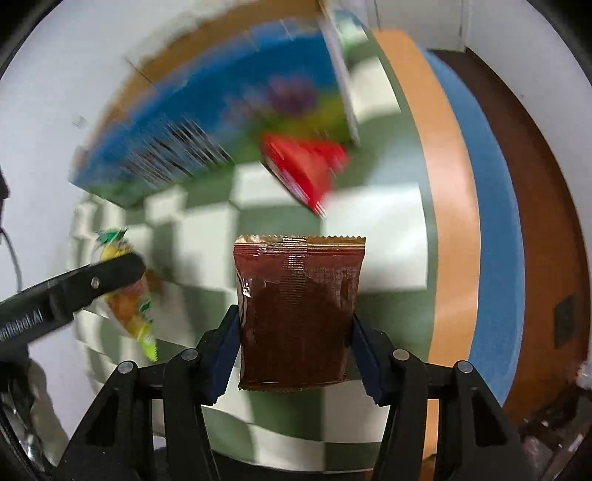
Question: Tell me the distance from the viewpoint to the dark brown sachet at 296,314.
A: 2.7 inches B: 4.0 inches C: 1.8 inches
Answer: B

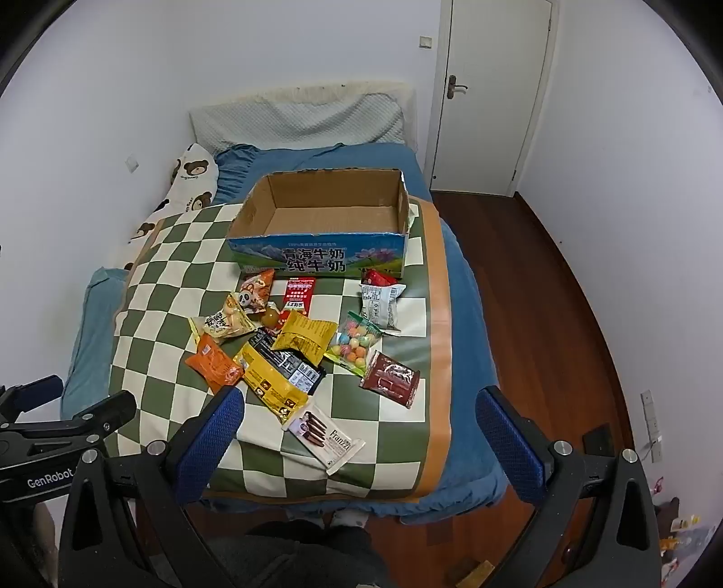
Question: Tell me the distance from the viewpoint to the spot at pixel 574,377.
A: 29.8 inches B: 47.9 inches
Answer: B

